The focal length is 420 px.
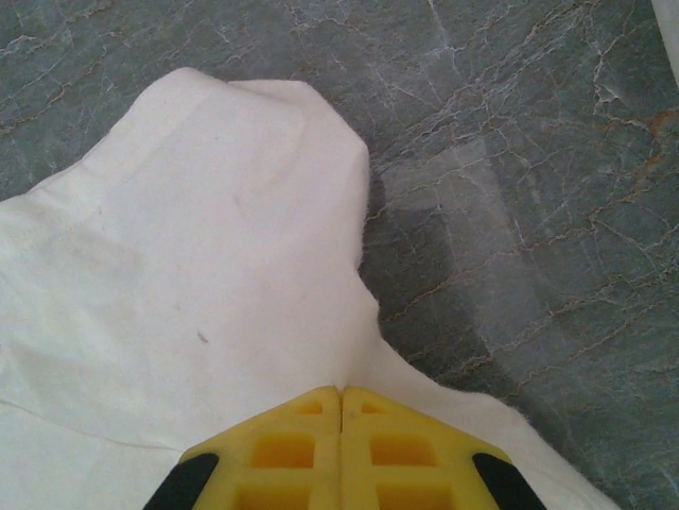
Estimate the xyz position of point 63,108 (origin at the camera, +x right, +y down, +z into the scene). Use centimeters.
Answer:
(-12.4, -6.3, 18.1)

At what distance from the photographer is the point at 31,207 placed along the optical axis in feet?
0.53

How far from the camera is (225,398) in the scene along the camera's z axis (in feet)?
0.47

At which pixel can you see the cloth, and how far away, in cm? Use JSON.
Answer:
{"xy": [212, 266], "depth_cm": 14.7}

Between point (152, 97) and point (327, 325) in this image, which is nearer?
point (327, 325)

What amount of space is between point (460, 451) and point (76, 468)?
0.17 metres

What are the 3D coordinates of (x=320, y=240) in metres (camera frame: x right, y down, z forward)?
(-0.008, -0.004, 0.137)

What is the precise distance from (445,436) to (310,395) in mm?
28

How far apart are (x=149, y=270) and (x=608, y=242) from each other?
0.17 m

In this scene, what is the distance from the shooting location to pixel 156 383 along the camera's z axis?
15.4cm

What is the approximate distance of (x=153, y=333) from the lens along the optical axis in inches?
6.05

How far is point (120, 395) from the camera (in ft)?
0.52

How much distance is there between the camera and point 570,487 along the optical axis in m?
0.14

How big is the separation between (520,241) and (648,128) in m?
0.06

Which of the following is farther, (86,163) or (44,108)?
(44,108)

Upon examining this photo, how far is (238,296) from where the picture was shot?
14.3 cm

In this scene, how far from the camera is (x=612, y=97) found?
0.15 m

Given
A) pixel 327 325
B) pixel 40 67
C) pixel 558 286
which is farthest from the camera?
pixel 40 67
